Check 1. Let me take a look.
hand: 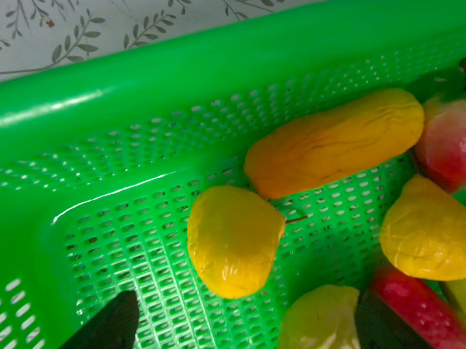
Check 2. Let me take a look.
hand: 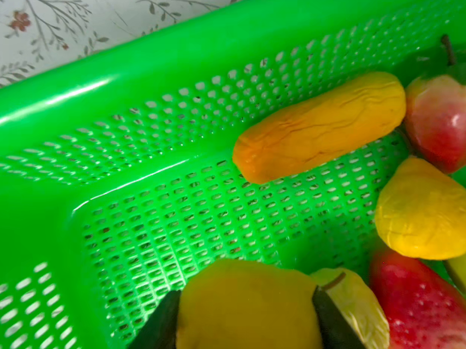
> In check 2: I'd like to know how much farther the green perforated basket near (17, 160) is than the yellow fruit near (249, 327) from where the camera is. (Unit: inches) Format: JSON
{"answer_in": 1.5}
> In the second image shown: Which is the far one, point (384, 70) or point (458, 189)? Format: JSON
{"answer": "point (384, 70)"}
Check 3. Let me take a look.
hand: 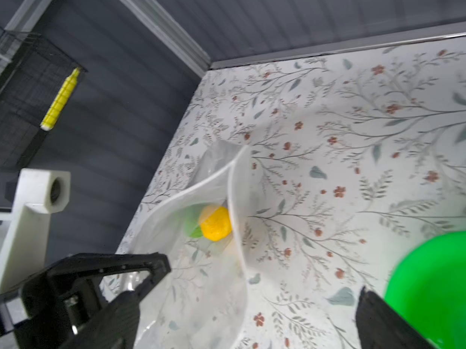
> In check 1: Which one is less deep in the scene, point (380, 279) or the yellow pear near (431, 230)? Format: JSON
{"answer": "yellow pear near (431, 230)"}
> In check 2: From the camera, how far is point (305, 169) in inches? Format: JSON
{"answer_in": 6.2}
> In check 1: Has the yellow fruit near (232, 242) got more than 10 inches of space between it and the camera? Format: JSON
{"answer": false}
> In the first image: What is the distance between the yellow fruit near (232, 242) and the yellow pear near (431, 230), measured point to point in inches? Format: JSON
{"answer_in": 4.6}
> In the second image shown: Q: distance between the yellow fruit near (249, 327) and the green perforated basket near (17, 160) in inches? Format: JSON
{"answer_in": 4.4}
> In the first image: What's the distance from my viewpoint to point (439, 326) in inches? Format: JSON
{"answer_in": 6.2}
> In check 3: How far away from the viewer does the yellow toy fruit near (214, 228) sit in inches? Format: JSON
{"answer_in": 16.7}
